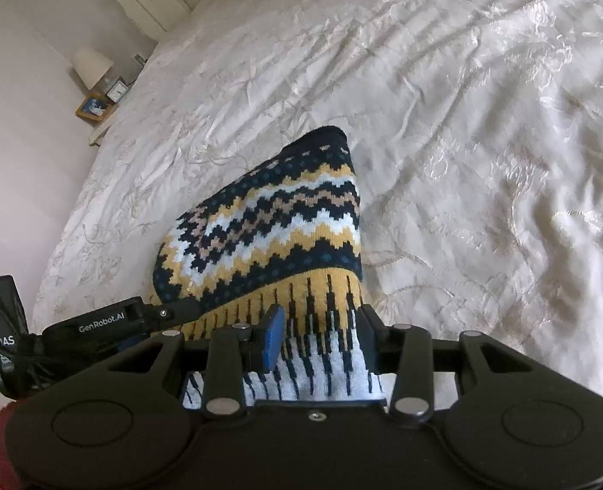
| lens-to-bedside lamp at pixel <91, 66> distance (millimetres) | 1297 |
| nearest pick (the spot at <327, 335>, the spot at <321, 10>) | spot at <327, 335> |
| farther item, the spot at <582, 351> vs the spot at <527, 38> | spot at <527, 38> |
